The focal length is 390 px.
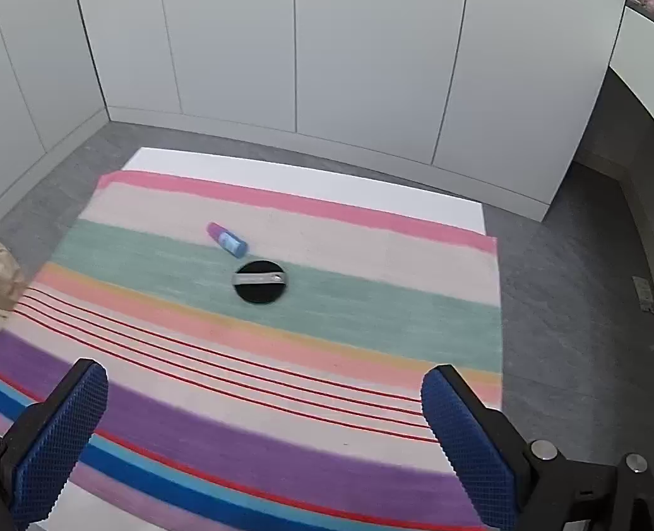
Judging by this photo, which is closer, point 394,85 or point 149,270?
point 149,270

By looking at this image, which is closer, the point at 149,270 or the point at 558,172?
the point at 149,270

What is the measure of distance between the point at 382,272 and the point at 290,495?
0.26 m

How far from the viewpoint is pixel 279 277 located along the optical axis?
0.41 metres

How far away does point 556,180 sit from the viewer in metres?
1.08

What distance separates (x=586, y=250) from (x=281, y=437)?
1.29 m

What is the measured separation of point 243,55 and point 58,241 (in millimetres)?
848

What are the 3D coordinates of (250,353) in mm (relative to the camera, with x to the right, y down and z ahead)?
(-72, 86, 365)

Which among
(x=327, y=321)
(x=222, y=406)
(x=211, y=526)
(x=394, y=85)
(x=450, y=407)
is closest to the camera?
(x=450, y=407)

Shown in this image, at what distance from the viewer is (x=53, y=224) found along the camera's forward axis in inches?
41.39

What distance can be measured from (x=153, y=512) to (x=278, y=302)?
0.802 ft

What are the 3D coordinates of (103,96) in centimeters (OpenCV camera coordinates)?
(-94.6, -74.3, 136.7)

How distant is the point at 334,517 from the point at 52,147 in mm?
1568

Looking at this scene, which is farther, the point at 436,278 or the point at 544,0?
the point at 544,0

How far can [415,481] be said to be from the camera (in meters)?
0.30

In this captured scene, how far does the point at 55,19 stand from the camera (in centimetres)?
95.1

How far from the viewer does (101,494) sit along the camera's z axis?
25.6 centimetres

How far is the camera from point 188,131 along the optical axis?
4.592ft

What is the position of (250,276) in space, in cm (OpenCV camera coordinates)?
(-8.1, 1.2, 40.6)

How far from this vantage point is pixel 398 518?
0.904 ft

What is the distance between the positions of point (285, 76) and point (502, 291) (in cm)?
91.6

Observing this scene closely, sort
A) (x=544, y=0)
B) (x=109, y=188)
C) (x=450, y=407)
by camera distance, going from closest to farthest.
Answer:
1. (x=450, y=407)
2. (x=109, y=188)
3. (x=544, y=0)

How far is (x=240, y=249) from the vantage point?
1.413ft
